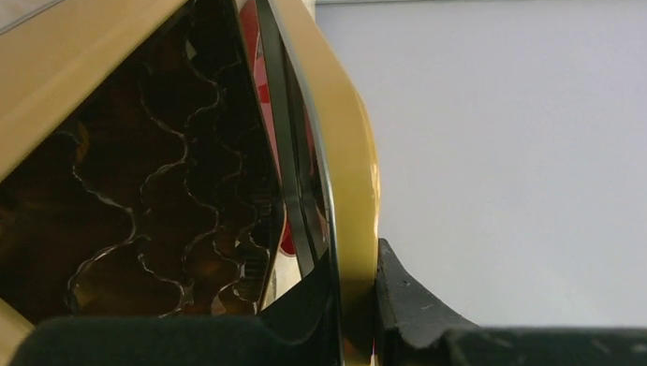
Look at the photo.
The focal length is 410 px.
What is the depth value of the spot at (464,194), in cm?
75 centimeters
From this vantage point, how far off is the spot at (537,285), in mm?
739 millimeters
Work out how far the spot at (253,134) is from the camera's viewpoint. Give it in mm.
257 millimeters
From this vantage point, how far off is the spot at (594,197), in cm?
71 centimeters
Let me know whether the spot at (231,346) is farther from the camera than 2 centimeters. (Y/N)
Y
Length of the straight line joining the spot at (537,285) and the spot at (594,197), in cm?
20 centimeters
